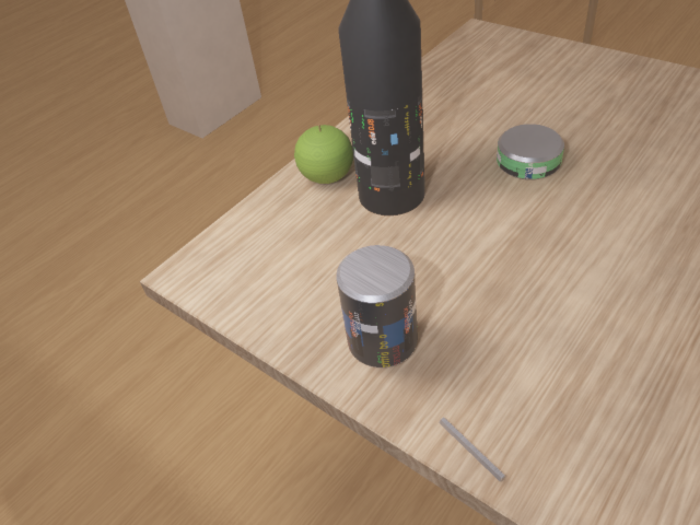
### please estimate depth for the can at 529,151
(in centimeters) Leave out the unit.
82.0

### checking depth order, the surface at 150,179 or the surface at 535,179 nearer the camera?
surface at 535,179

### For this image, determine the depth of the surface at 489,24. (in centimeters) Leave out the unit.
114.9

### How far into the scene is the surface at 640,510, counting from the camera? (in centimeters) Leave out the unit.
52.5

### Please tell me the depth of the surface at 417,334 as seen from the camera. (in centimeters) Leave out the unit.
65.8

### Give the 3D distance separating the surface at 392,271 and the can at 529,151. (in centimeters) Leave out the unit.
33.4

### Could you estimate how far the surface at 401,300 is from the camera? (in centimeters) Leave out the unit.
58.4

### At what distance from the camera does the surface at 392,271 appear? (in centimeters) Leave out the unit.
59.2

